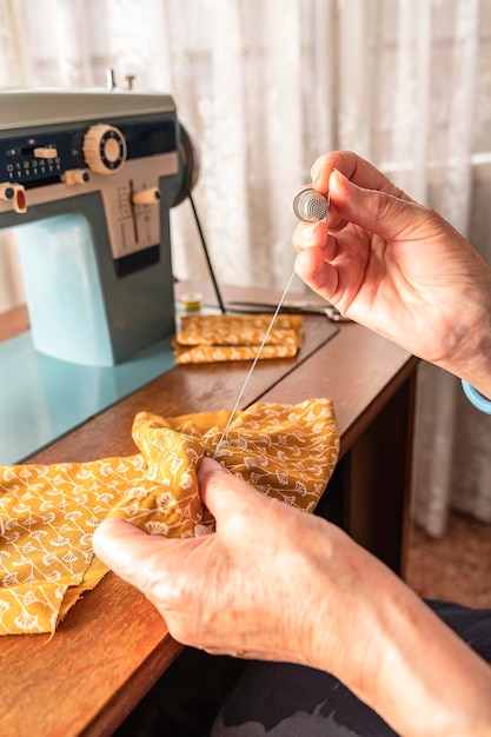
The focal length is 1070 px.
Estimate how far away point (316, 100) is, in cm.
152.2
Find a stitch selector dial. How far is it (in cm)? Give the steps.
Location: (104, 148)
Opposite edges: (101, 123), (107, 173)
Apparent span = sqrt((107 - 101)^2 + (173 - 123)^2) = 50 px
Real span ≈ 4.8 cm
Distance from the camera = focal length * real span / apparent span = 1070 * 4.8 / 50 = 102.7 cm
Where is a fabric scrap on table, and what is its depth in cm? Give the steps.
Location: (236, 337)
Opposite edges: (173, 342), (300, 333)
Apparent span = sqrt((300 - 173)^2 + (342 - 333)^2) = 127 px
Real span ≈ 13.7 cm
Distance from the camera = focal length * real span / apparent span = 1070 * 13.7 / 127 = 115.4 cm
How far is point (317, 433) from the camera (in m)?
0.93
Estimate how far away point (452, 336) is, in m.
0.94
